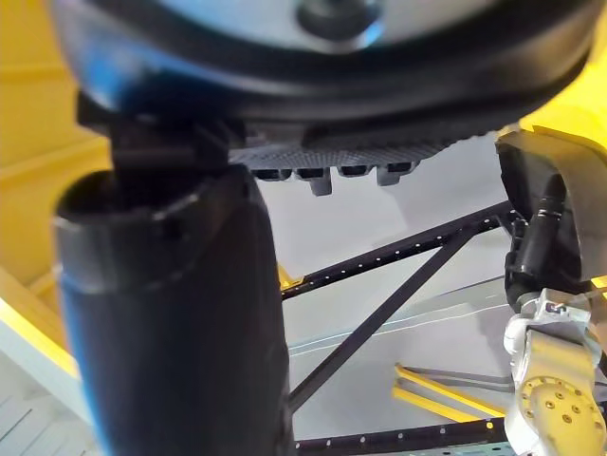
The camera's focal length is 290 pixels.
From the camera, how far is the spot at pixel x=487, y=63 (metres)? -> The depth is 0.050 m.
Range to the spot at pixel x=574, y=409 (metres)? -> The camera is 0.192 m from the spot at pixel x=574, y=409.
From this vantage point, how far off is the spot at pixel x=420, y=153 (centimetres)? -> I'd say 7.8 cm.
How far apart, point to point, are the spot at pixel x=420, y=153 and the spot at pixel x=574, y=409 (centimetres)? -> Close to 23.5 cm.
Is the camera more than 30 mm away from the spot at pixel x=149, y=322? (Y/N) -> Y
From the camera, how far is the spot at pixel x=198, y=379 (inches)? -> 2.0 in from the camera.
